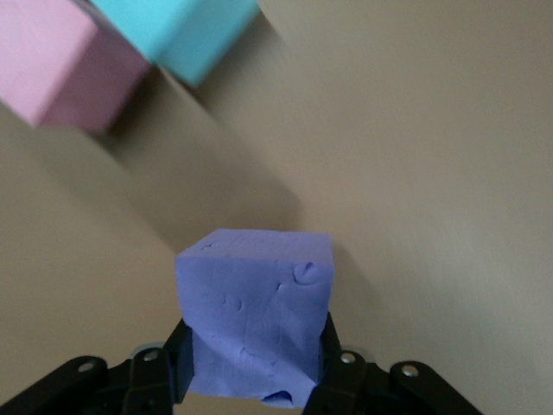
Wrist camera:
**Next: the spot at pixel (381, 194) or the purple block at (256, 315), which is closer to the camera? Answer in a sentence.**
Looking at the spot at pixel (381, 194) and the purple block at (256, 315), the camera sits closer to the purple block at (256, 315).

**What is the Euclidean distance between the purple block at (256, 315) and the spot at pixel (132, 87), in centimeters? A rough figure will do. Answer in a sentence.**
The straight-line distance between the purple block at (256, 315) and the spot at pixel (132, 87) is 17 cm.

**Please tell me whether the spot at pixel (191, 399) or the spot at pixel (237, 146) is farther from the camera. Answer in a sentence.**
Seen from the camera, of the spot at pixel (191, 399) and the spot at pixel (237, 146) the further one is the spot at pixel (191, 399).

